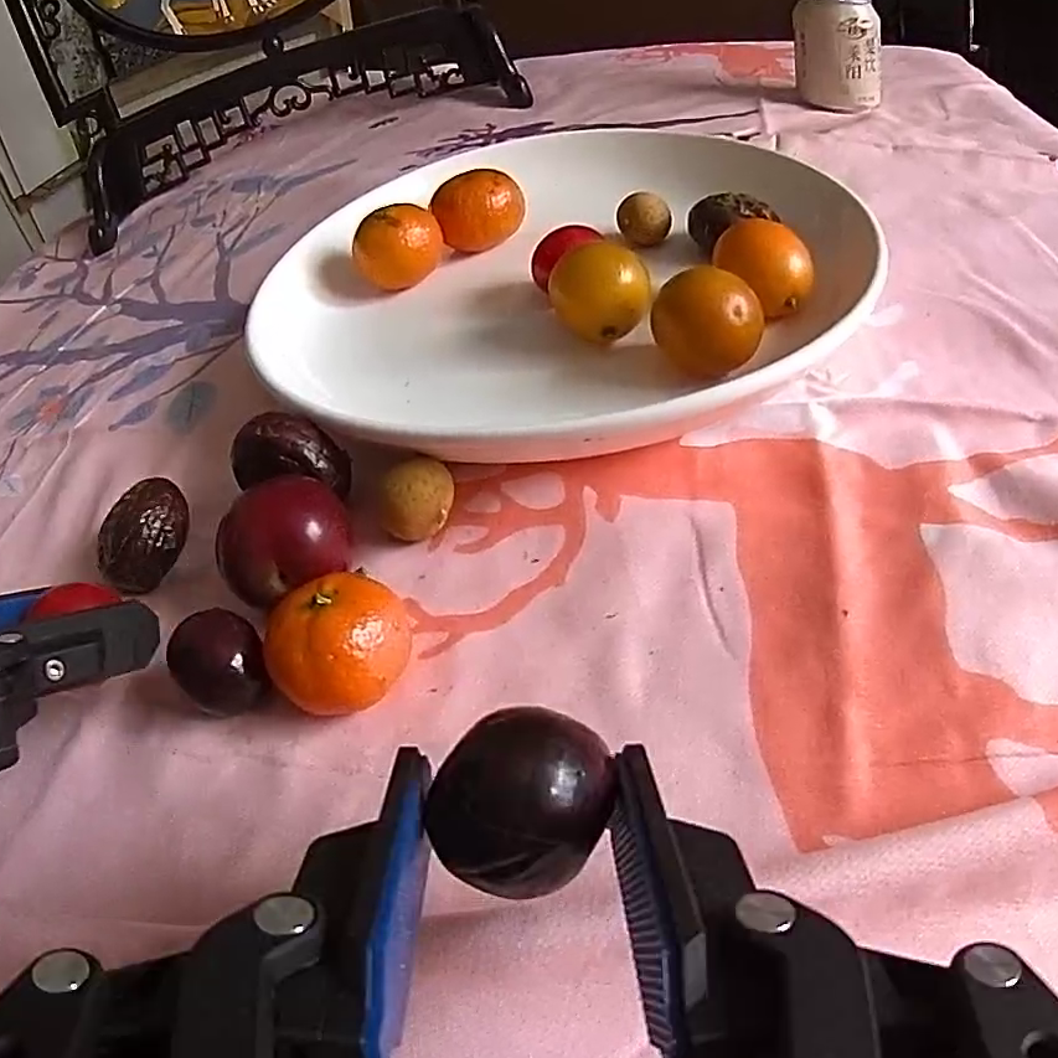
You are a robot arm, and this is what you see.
Prompt: Across, is the dark plum bigger than 0.05 m?
Response: No.

Prompt: Please compare the small tomato and the dark plum and say which is nearer to the camera.
Response: The dark plum.

Prompt: Who's closer to the camera, the white plate or the can?
Response: The white plate.

Prompt: Now find how far the dark plum near (522, 820) is from the can near (839, 48).
Response: 0.542 m.

